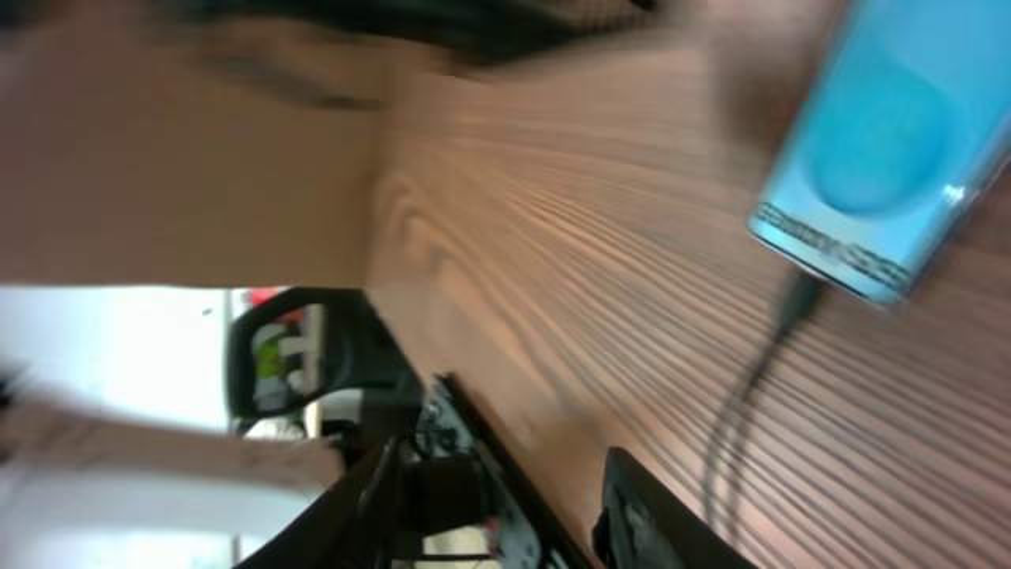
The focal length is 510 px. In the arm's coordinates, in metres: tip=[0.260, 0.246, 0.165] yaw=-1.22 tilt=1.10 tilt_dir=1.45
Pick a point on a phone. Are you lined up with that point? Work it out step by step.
Phone: at (893, 152)
Going straight down, the gripper lands at: (930, 378)
Error right in the picture ≈ -0.008 m
Error up in the picture ≈ 0.082 m
Picture right, in the arm's axes = (cos(yaw), sin(yaw)) = (cos(-1.22), sin(-1.22)) = (0.344, -0.939)
Picture up, in the arm's axes = (-sin(yaw), cos(yaw)) = (0.939, 0.344)
Move = error right · picture right + error up · picture up = -0.008 · (0.344, -0.939) + 0.082 · (0.939, 0.344) = (0.074, 0.036) m
New position = tip + move = (0.260, 0.246) + (0.074, 0.036) = (0.334, 0.282) m
Distance to move = √(0.074² + 0.036²) = 0.082 m
Lined up (within 0.02 m)? 0.082 ≥ 0.02, so no
